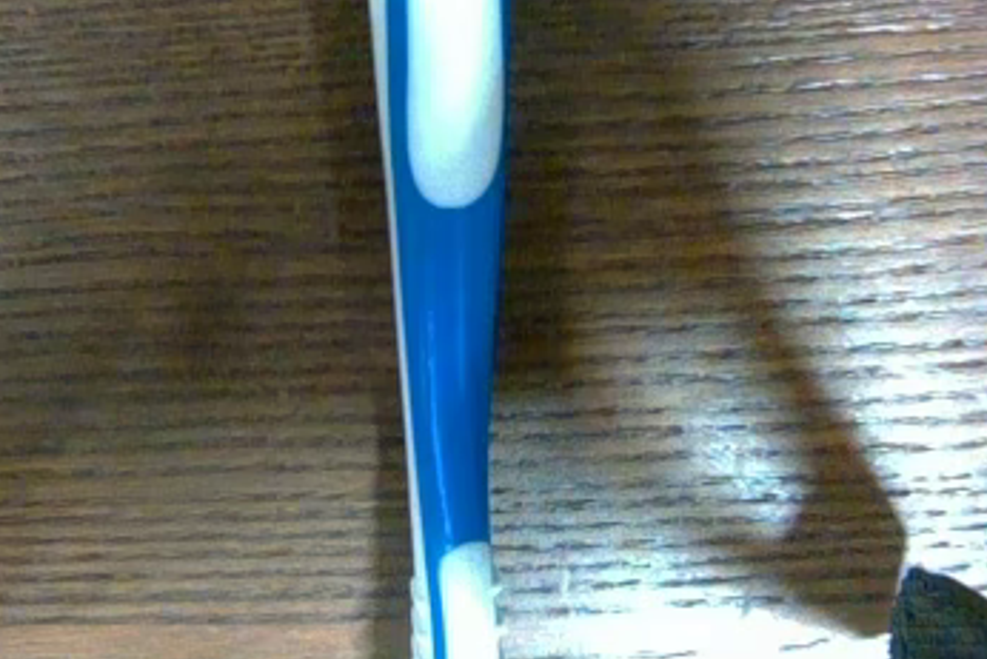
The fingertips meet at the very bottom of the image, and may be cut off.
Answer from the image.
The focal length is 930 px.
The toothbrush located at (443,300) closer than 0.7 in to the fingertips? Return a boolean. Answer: false
